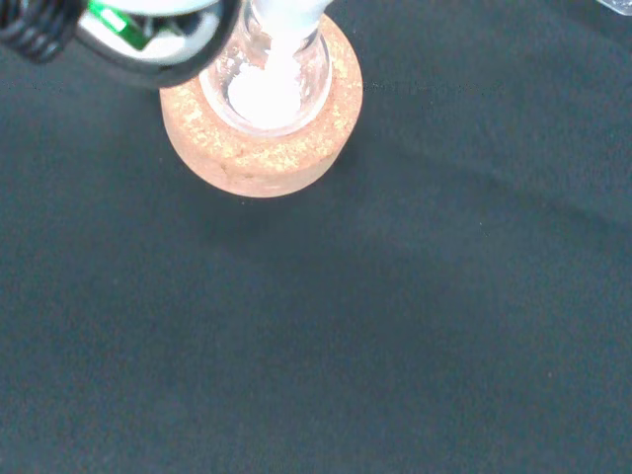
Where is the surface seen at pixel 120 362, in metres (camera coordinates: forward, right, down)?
(0.224, -0.073, 0.046)

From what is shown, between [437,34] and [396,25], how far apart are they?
0.021 meters

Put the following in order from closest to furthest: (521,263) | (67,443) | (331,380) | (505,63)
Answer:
(67,443), (331,380), (521,263), (505,63)

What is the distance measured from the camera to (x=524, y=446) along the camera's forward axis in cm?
24.7

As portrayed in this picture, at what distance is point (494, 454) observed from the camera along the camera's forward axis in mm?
244

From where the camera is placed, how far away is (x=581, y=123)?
295 millimetres

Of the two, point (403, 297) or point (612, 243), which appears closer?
point (403, 297)

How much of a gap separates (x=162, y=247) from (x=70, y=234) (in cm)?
3.4

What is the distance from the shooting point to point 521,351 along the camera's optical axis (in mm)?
258

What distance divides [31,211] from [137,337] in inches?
2.47

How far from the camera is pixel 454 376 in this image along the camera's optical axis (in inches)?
9.79

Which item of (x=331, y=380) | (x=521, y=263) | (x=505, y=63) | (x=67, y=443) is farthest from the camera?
(x=505, y=63)

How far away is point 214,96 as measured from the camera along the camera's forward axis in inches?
8.77

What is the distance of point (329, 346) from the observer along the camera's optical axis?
24.1 centimetres

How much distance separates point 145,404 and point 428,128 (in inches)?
6.60

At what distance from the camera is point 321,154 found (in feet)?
0.757

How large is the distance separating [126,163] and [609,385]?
0.734ft

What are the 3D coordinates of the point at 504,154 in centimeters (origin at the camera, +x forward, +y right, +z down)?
(28.1, 8.6, -3.9)

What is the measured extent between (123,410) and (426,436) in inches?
4.56

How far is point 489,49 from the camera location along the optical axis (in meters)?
0.295

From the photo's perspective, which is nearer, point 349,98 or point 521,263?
point 349,98

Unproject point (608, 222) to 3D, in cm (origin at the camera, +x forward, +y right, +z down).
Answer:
(28.4, 13.5, -0.7)
